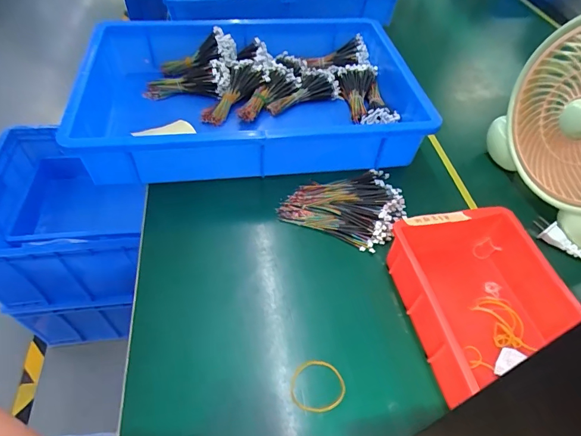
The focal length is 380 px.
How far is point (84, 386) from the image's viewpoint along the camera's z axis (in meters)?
1.105

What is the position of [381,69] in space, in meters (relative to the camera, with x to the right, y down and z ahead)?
(0.149, -0.243, 0.626)

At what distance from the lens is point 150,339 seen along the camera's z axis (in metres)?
0.352

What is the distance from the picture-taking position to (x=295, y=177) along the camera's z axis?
1.652 feet

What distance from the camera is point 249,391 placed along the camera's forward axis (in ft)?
1.068

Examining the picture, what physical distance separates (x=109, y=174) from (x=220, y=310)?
8.31 inches

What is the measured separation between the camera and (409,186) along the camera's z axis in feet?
1.652

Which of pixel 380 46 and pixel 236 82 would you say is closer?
pixel 236 82

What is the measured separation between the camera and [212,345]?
0.351 meters

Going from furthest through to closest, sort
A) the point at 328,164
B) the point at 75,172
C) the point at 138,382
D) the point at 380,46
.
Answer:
the point at 75,172 > the point at 380,46 > the point at 328,164 > the point at 138,382

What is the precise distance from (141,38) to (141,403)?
51.2cm

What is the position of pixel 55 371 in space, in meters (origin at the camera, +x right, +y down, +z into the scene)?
(-0.662, 0.432, 1.078)

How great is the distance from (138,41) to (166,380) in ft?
1.644

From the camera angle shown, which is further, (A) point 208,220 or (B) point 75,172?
(B) point 75,172

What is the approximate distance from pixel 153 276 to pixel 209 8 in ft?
1.649

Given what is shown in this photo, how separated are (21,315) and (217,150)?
801 mm

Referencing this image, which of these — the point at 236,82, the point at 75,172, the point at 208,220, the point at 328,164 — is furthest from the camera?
the point at 75,172

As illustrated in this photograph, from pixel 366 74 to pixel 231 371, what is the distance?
509 millimetres

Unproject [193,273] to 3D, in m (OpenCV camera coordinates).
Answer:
(-0.100, 0.058, 0.397)

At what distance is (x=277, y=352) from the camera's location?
13.91 inches

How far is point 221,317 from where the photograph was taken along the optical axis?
1.206ft

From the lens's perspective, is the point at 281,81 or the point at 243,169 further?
the point at 281,81

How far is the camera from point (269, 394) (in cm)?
32.5
